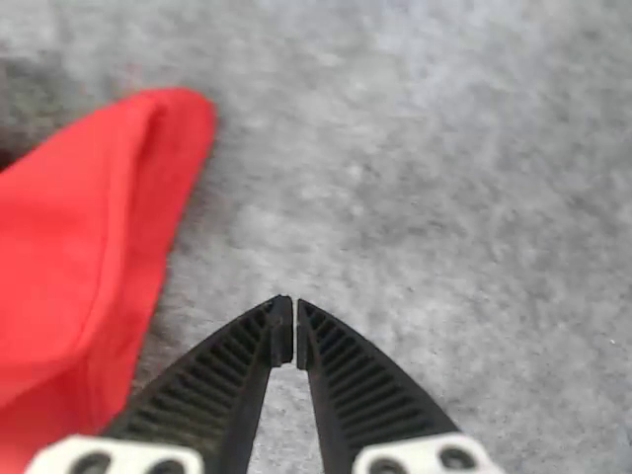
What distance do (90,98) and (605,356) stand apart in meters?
0.197

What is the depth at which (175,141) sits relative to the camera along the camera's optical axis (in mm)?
129

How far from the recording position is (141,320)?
0.152 m

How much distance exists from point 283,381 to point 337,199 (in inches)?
2.96

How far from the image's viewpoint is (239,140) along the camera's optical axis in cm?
13.5

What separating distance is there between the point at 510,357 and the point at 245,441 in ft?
0.369

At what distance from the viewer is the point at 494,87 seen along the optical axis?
0.129 metres

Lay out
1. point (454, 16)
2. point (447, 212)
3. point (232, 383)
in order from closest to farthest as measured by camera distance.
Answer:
point (232, 383) → point (454, 16) → point (447, 212)

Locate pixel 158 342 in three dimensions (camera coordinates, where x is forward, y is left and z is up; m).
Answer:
(0.161, 0.060, -0.038)

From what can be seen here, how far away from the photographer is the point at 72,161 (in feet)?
0.420

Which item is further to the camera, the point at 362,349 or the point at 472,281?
the point at 472,281

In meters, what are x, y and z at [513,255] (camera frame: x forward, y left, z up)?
(0.150, -0.063, -0.006)

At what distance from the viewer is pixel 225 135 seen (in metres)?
0.134

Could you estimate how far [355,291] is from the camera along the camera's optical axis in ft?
0.508

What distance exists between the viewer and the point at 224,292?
0.507 ft

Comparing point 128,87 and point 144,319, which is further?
point 144,319

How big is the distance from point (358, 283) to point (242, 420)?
7.1 cm

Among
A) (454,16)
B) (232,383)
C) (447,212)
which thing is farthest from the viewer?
(447,212)

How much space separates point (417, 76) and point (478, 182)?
3.8cm

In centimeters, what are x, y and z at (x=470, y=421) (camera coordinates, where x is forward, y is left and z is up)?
(17.9, -5.8, -7.3)

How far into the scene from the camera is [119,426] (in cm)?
8.0

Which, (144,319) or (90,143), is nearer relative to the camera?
(90,143)
